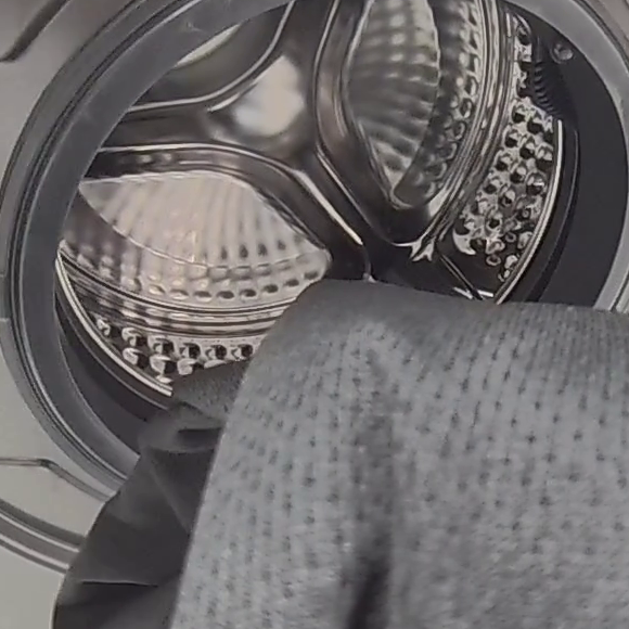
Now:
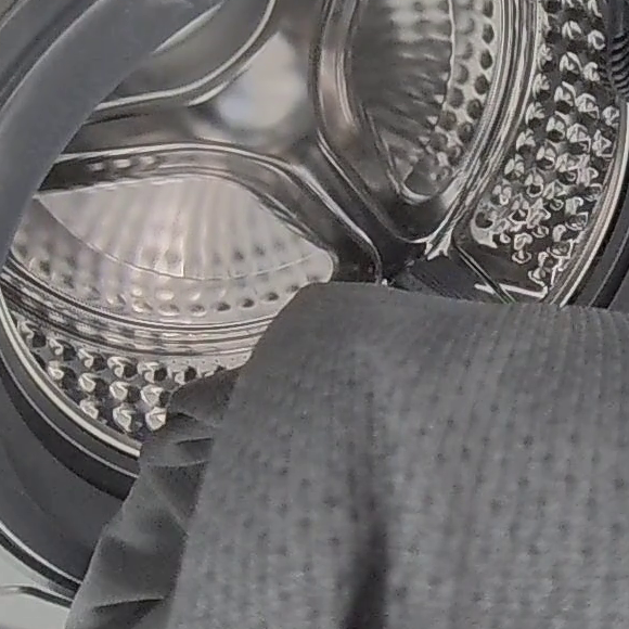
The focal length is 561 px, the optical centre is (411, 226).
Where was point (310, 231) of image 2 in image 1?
[308, 230]
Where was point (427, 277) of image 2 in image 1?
[412, 277]
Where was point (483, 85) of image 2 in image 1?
[465, 110]
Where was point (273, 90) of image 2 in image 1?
[279, 103]
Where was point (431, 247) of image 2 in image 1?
[416, 251]
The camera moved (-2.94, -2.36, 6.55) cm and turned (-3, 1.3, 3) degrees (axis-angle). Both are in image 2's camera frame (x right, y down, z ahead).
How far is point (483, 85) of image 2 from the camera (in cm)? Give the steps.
Same point in image 1: (465, 110)
Lens distortion: small
With the camera's turn undone = (465, 110) rotated by (3, -1.3, -3) degrees = (446, 77)
Parallax in x = 446 - 483 = -37 px
Pixels from centre = 446 - 411 = 35 px
Depth = (focal length * move right - pixels from centre * move ahead) / parallax = (561 * (-2.94) - 35 * 6.55) / (-37) = (-1649.34 - 229.25) / (-37) = -1878.59 / (-37) = 50.8 cm
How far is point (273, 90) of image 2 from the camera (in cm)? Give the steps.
Same point in image 1: (279, 103)
Lens distortion: small
With the camera's turn undone = (279, 103) rotated by (3, -1.3, -3) degrees = (257, 79)
Parallax in x = 257 - 273 = -16 px
Pixels from centre = 257 - 411 = -154 px
Depth = (focal length * move right - pixels from centre * move ahead) / parallax = (561 * (-2.94) - (-154) * 6.55) / (-16) = (-1649.34 - (-1008.7)) / (-16) = -640.64 / (-16) = 40.0 cm
